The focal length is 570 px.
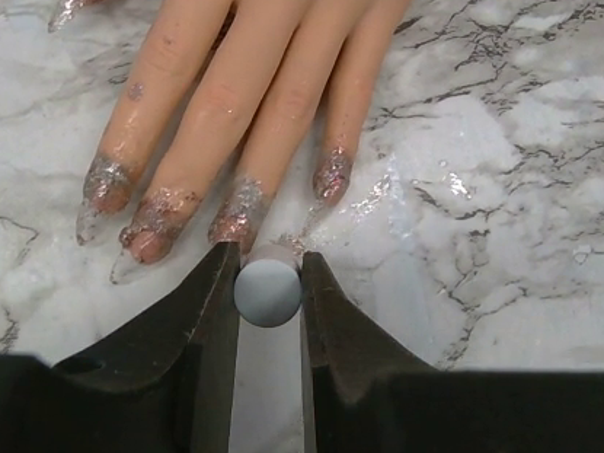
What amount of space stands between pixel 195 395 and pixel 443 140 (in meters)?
0.129

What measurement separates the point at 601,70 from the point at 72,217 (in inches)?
7.37

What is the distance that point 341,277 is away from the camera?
0.179 metres

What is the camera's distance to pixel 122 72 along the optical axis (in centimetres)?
17.3

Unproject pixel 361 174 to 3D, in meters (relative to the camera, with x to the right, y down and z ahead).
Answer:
(0.019, -0.017, 0.184)

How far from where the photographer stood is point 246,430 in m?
0.170

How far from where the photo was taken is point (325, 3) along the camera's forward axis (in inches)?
6.29

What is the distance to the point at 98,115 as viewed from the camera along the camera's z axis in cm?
17.1

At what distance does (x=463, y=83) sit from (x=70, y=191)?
13.2 centimetres

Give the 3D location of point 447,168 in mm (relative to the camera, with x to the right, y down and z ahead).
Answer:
(48, -19, 189)

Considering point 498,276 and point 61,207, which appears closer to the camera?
point 61,207

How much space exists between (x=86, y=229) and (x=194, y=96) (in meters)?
0.048

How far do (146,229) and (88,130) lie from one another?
0.128ft

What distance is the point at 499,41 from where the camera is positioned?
0.645 feet

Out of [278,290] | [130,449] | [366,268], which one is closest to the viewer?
[130,449]

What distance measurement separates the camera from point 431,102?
0.624ft

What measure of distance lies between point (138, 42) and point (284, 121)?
2.16 inches

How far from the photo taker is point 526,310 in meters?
0.189

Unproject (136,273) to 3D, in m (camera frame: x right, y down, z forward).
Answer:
(-0.049, 0.014, 0.169)

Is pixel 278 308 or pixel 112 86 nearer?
pixel 278 308

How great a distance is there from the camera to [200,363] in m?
0.095

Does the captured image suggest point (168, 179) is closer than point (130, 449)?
No

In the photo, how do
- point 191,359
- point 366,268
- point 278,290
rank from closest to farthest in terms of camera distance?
point 191,359 < point 278,290 < point 366,268
